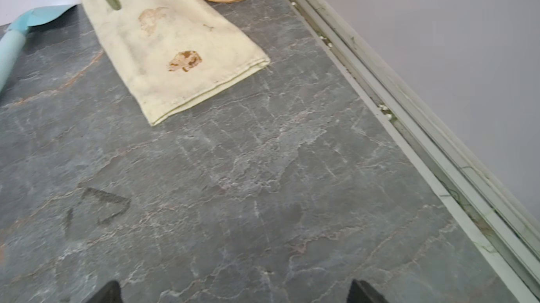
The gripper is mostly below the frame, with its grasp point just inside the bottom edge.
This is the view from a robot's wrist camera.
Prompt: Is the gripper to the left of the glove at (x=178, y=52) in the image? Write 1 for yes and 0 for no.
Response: 0

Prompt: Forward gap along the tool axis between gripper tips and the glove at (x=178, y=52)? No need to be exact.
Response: 23 cm.

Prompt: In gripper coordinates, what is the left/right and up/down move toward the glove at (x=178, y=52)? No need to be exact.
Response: Left: 6 cm, then up: 5 cm.

